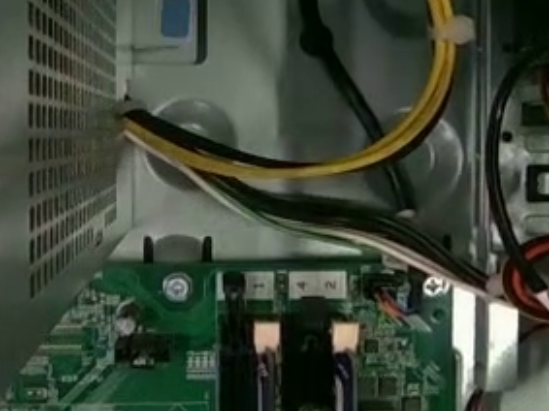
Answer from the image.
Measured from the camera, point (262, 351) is 0.208 metres away.
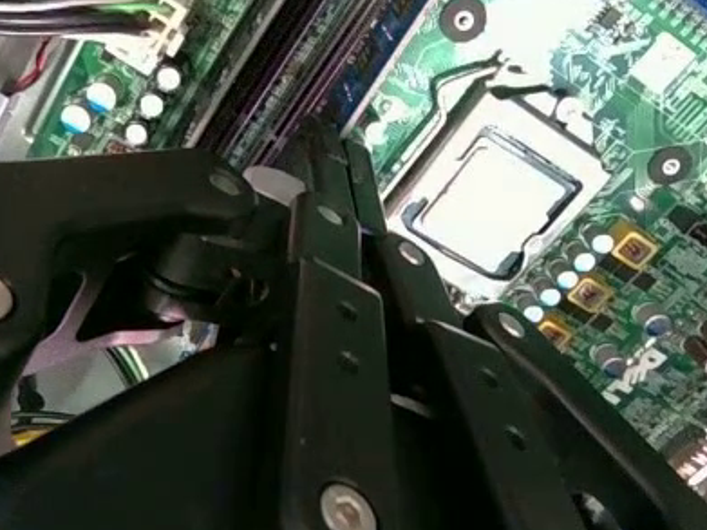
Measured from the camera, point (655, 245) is 0.220 metres away.
